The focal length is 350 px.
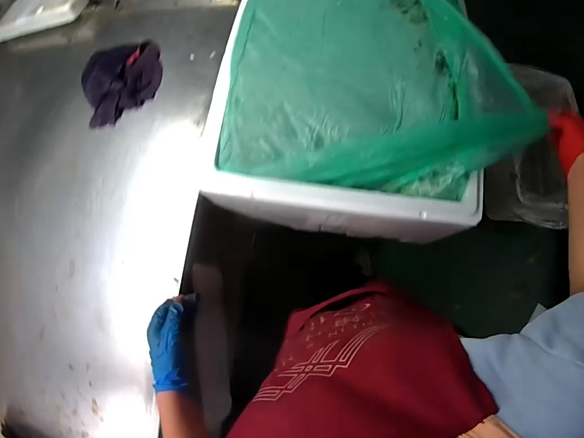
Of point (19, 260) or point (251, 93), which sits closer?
point (251, 93)

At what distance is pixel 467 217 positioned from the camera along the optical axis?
1.536 feet

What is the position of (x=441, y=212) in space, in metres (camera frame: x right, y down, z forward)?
(0.222, -0.007, 0.476)

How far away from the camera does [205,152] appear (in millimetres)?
602

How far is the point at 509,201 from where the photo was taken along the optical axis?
1.123 meters

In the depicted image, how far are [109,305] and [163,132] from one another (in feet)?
1.148

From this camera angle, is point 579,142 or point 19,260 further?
point 19,260

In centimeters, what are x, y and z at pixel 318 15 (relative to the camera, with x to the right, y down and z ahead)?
(5.1, -34.9, 52.2)

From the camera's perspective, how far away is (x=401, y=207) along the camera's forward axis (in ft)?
1.594

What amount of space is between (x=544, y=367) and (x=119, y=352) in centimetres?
63.3

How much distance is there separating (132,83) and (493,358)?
29.39 inches

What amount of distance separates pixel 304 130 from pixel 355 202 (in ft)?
0.423

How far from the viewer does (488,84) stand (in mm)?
465

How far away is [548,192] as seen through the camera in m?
1.341

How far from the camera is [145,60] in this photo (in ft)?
2.130

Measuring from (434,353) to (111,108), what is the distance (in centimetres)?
71.2

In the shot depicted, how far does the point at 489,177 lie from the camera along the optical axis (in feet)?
4.088

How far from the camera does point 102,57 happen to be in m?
0.664

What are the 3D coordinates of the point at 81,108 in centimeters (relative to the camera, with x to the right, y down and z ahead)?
(-47.7, -24.4, 64.7)

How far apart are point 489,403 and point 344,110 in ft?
1.400
